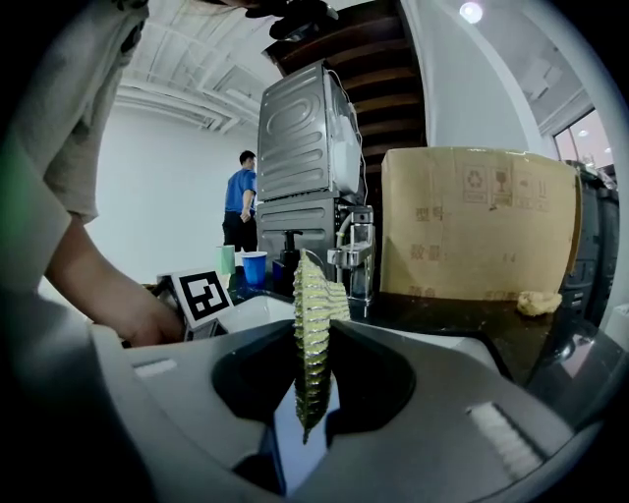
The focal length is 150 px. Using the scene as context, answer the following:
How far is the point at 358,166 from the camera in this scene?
0.734m

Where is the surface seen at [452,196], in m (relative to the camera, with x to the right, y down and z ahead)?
(0.243, -0.089, 0.205)

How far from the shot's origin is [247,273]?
0.363m

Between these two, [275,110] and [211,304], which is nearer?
[211,304]

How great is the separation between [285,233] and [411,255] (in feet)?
0.878

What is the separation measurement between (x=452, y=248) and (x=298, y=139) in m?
0.756

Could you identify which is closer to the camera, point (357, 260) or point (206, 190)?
point (357, 260)

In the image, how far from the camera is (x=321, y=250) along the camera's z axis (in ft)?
2.138

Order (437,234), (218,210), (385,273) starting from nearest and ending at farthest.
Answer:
1. (437,234)
2. (385,273)
3. (218,210)

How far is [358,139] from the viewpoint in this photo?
30.86 inches

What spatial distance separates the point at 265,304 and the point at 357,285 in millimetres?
218

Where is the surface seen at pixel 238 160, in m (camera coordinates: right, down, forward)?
(-1.277, -1.384, 2.043)

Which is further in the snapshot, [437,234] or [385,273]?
[385,273]

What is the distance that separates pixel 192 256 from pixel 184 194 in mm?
818

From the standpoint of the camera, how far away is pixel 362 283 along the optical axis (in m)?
0.261

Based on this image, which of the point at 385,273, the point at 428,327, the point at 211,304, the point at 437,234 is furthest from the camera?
the point at 385,273

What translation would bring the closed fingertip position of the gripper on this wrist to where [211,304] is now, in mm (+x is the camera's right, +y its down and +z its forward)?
(-115, 14, 38)

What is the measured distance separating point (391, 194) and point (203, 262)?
7.524 feet

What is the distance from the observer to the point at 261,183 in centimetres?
78.4

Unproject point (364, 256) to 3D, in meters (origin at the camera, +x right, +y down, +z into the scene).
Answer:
(0.064, 0.015, 0.200)

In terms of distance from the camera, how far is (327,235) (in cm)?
62.8

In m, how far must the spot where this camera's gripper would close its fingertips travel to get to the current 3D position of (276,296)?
0.231

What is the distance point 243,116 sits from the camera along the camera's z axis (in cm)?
151.4

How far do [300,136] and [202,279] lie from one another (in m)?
0.753

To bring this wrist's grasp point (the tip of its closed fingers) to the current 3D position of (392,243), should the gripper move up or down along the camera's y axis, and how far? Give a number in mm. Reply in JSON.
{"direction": "up", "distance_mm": 59}

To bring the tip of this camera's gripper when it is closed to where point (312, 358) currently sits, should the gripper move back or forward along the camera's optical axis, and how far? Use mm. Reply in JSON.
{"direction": "back", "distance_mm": 28}

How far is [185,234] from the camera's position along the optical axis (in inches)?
59.70
